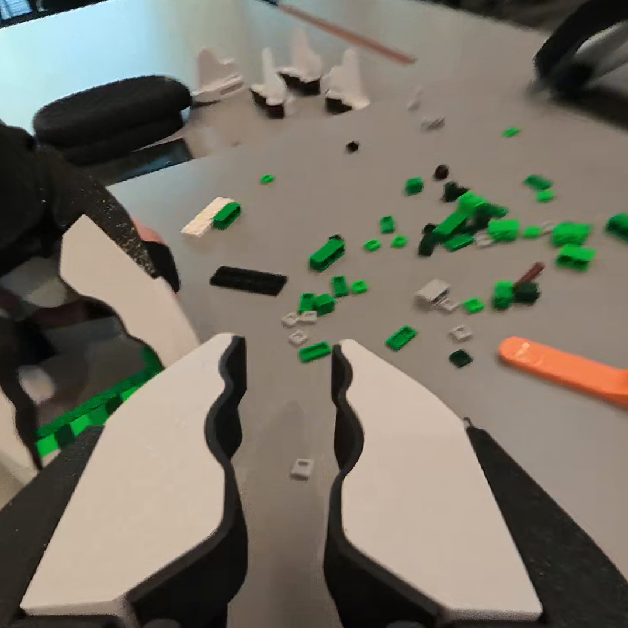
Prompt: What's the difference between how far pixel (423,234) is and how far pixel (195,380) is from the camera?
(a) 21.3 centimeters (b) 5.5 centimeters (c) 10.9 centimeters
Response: (a)

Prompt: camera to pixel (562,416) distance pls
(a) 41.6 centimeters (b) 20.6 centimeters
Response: (b)

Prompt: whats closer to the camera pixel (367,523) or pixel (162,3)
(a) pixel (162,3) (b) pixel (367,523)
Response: (b)

